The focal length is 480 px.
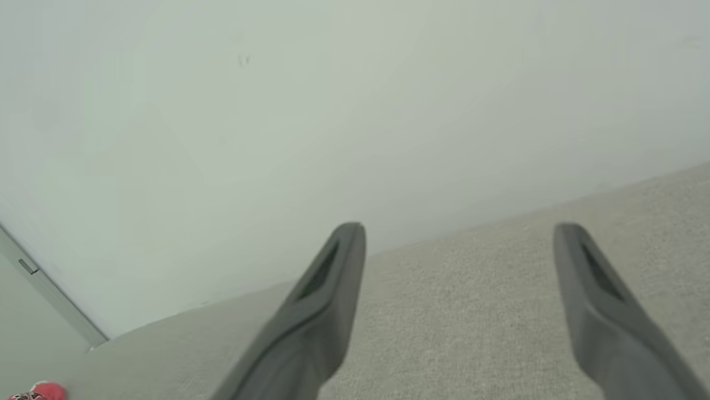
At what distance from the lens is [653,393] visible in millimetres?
59

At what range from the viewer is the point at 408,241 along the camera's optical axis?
728mm

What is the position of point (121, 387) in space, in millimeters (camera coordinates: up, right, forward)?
(-197, -241, 537)

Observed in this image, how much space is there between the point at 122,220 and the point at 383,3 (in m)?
0.603

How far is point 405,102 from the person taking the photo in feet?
2.068

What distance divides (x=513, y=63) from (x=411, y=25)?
13.6cm

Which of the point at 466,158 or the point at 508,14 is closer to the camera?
the point at 508,14

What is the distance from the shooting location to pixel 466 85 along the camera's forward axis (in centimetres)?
59.3

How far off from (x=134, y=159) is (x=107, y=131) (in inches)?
2.19

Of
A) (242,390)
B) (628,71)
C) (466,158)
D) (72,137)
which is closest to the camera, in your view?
(242,390)

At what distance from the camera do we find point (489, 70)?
0.574 meters

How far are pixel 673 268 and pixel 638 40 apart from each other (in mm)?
345

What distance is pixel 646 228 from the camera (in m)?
0.328

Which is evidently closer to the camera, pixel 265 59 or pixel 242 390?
pixel 242 390

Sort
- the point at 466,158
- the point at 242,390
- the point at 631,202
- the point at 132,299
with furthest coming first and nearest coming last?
the point at 132,299, the point at 466,158, the point at 631,202, the point at 242,390

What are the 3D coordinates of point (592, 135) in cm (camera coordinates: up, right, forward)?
(8.5, 30.5, 56.3)

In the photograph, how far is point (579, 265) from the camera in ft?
0.271

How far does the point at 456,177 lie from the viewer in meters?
0.654

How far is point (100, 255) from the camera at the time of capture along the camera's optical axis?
96.0 centimetres

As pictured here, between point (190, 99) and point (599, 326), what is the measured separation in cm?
74.0

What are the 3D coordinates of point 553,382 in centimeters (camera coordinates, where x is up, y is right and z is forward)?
(-10.5, 11.3, 25.0)

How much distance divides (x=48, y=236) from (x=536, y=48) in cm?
92.5

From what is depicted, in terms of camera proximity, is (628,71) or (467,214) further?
(467,214)
